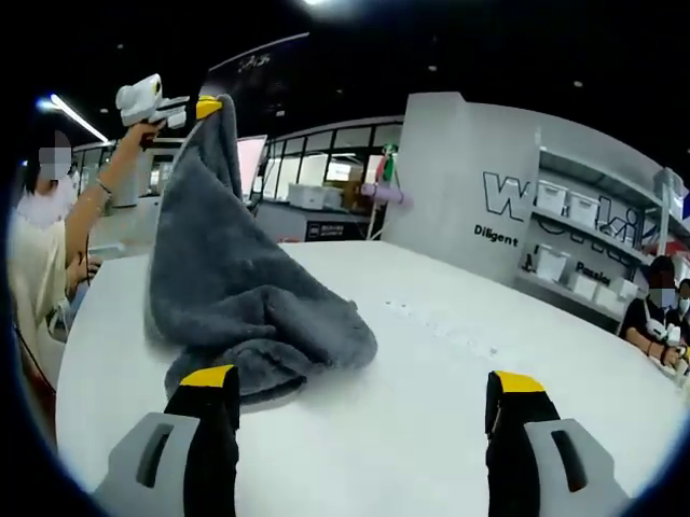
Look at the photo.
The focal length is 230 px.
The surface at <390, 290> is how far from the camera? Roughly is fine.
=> 0.54 m.
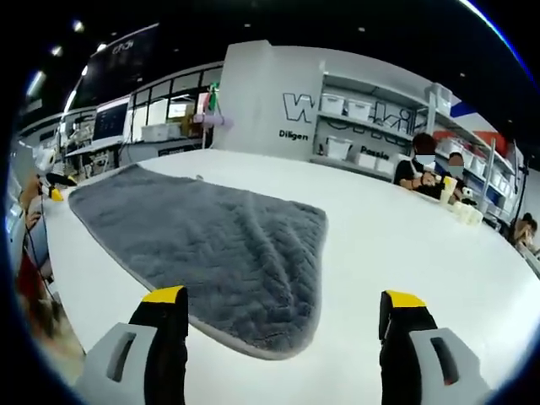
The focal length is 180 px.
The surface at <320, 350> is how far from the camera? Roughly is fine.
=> 0.11 m.
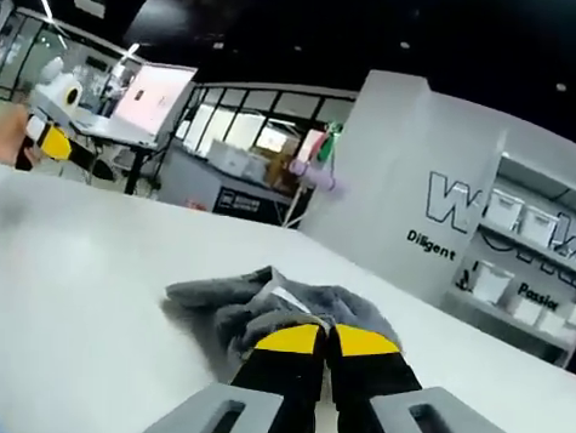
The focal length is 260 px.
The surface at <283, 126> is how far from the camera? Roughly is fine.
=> 4.42 m.
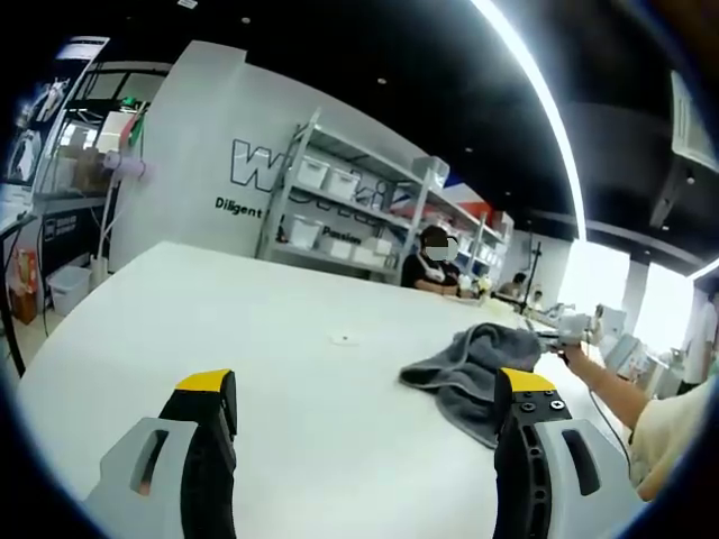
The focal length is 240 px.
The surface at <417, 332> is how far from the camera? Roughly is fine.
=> 0.59 m.
